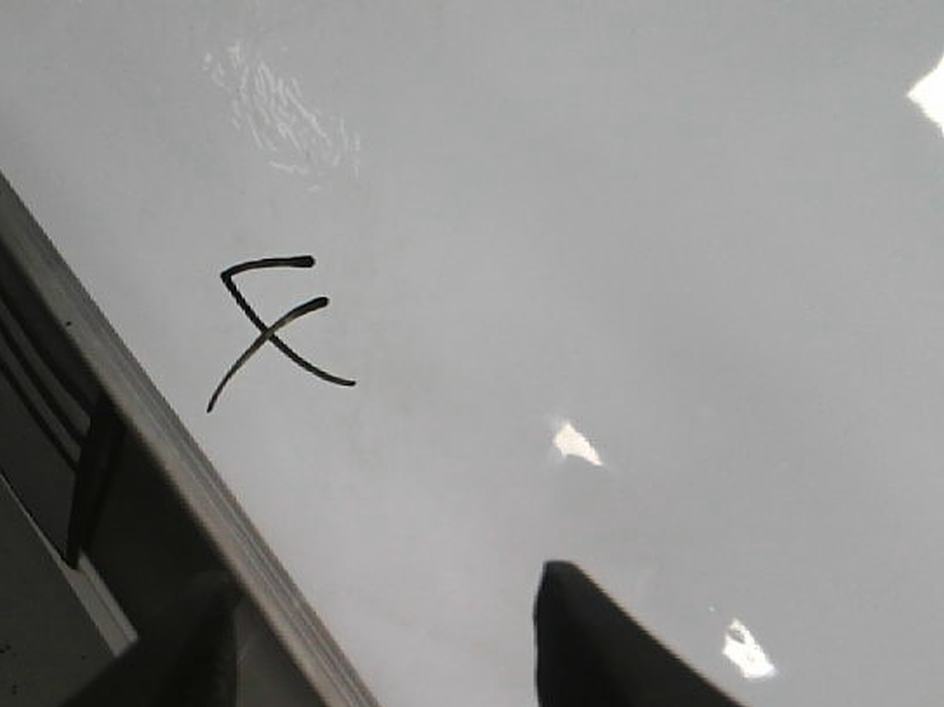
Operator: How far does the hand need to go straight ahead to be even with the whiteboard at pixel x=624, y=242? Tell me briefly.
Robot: Approximately 216 millimetres.
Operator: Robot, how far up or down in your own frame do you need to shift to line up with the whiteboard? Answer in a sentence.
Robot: Offset is 14 millimetres up.
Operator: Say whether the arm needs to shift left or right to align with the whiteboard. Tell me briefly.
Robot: Hmm, right.
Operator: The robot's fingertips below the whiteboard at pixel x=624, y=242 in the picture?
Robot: Yes.
